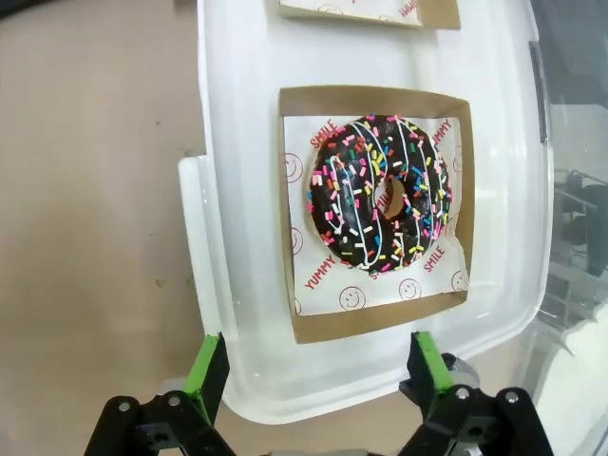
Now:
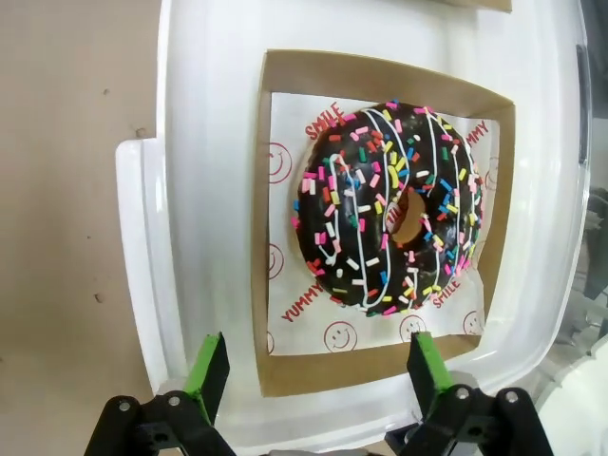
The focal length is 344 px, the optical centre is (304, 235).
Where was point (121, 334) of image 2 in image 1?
[178, 312]
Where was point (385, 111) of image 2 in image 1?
[365, 122]
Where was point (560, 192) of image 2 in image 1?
[528, 170]
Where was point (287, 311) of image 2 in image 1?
[309, 280]
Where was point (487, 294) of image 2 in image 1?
[467, 256]
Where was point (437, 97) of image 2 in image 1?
[408, 105]
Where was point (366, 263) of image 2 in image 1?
[363, 230]
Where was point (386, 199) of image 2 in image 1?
[372, 184]
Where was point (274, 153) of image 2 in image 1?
[289, 160]
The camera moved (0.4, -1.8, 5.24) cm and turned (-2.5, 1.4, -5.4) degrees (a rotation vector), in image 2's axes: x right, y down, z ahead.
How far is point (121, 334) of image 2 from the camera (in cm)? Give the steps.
Match in image 1: (178, 312)
Lens distortion: too large to triangulate
Estimated depth ≈ 15.0 cm
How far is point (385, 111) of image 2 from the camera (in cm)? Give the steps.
Match in image 1: (365, 122)
Lens distortion: too large to triangulate
Estimated depth ≈ 12.6 cm
